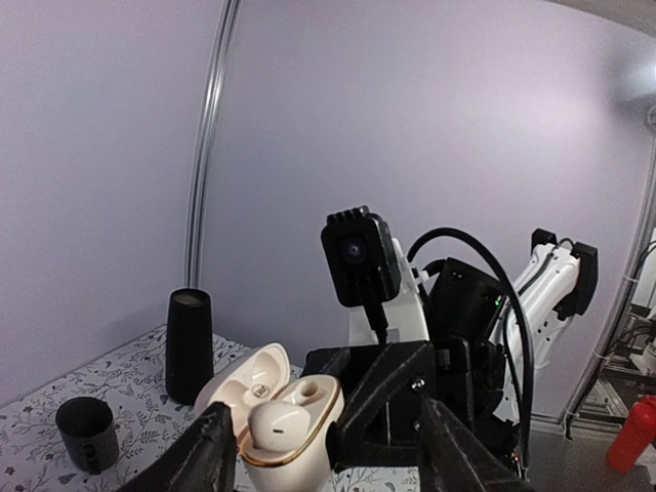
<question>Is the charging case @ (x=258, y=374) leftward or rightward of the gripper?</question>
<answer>left</answer>
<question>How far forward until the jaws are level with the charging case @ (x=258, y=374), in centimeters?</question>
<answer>2.5 cm</answer>
